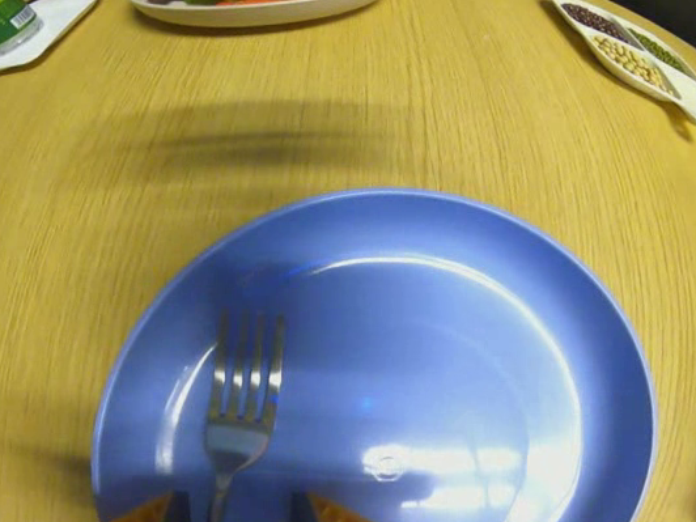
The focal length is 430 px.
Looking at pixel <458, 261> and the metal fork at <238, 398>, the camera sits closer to the metal fork at <238, 398>.
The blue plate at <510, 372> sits 153 millimetres from the camera.
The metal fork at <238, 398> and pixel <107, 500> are 65 millimetres apart.
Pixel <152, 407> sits 131 millimetres from the camera.
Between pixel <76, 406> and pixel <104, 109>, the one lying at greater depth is pixel <104, 109>.
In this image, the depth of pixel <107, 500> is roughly 106 millimetres.
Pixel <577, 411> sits 145 millimetres from the camera.
